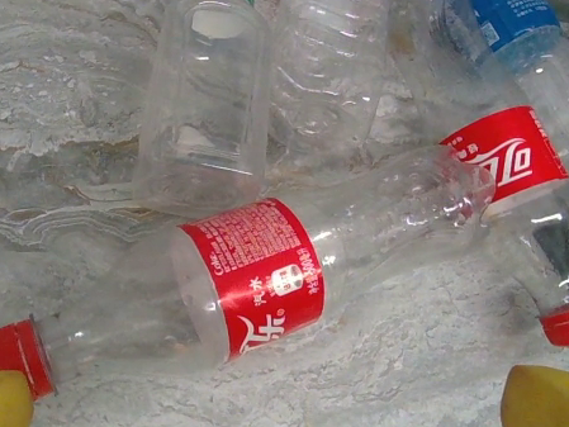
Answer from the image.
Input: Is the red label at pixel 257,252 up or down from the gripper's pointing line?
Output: down
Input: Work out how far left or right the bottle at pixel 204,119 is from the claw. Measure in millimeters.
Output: 26 millimeters to the left
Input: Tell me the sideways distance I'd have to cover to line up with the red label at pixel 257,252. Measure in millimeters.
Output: 2 millimeters to the left
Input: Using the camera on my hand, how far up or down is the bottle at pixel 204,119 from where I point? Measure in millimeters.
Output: 12 millimeters up
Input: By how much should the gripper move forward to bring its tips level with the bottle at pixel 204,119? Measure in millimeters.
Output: 148 millimeters
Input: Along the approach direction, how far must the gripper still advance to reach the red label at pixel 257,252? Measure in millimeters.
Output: 102 millimeters
